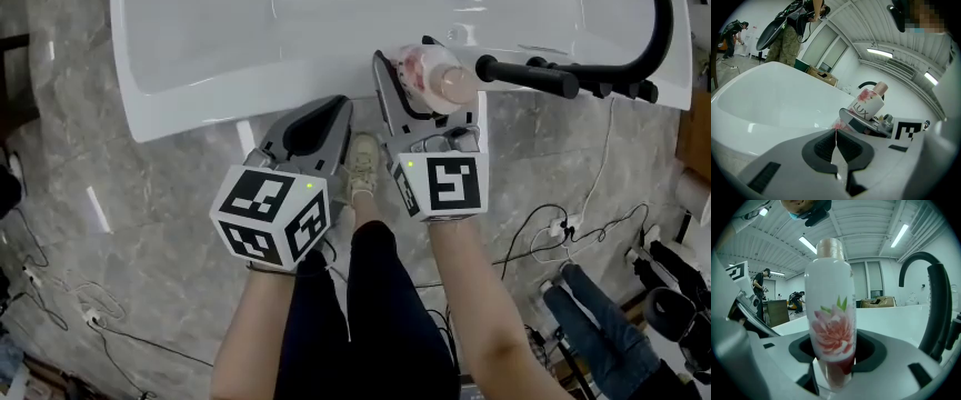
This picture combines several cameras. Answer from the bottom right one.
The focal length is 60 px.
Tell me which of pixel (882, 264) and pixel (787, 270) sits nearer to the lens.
Pixel (882, 264)
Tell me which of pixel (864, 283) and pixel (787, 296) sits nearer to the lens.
Pixel (864, 283)
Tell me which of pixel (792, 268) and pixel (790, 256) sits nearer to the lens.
Pixel (790, 256)
